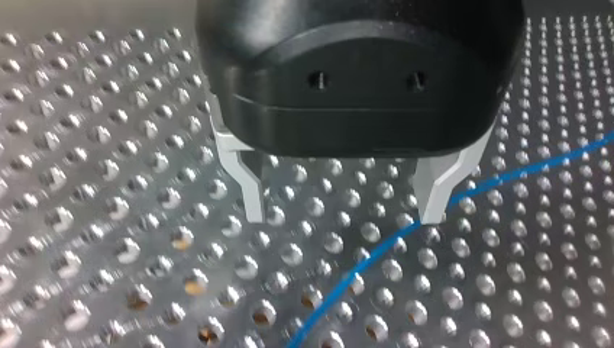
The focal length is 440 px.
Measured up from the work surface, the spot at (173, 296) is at 0.0 centimetres.
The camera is 15.8 centimetres above the work surface.
